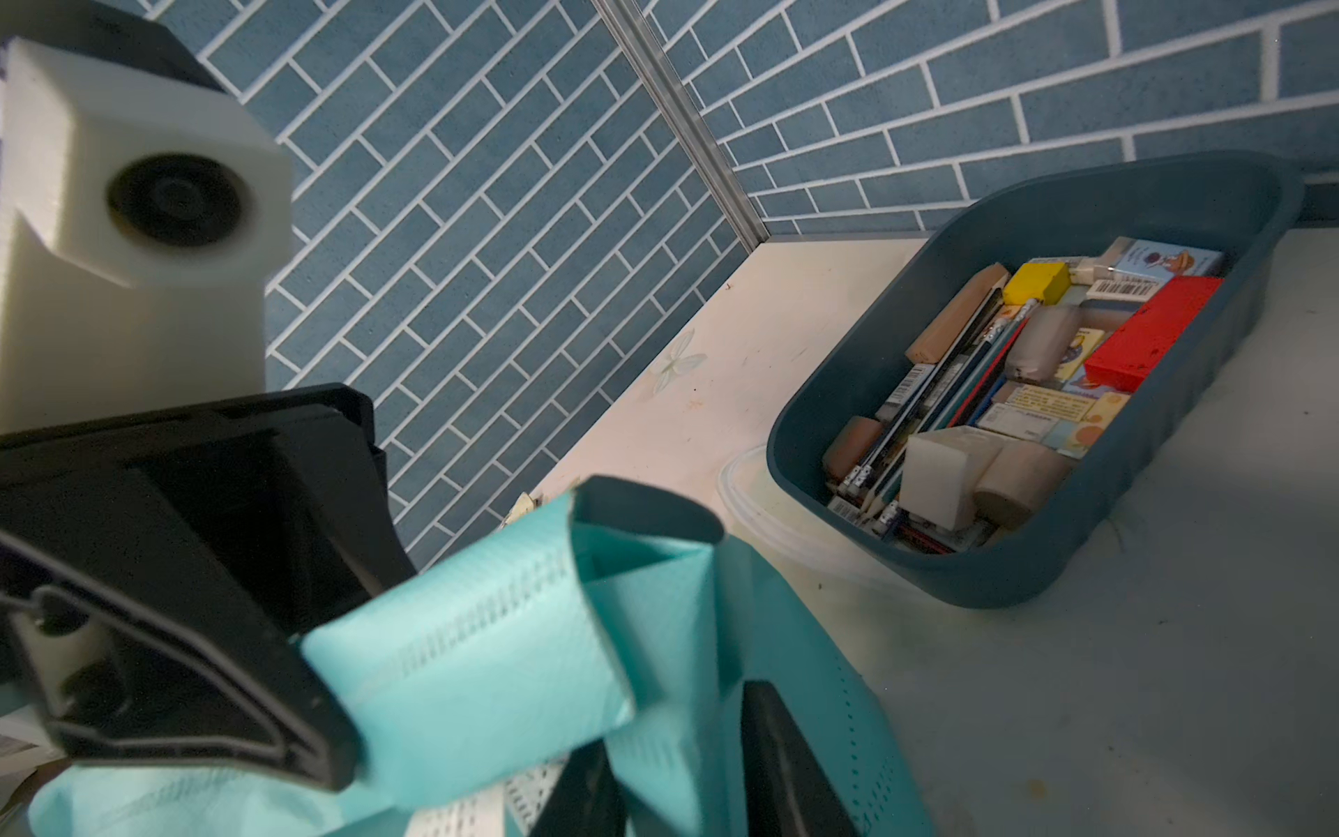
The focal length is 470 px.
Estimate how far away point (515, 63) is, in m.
0.600
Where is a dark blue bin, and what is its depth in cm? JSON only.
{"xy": [1220, 201], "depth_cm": 24.0}
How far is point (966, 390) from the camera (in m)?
0.281
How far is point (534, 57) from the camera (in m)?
0.607
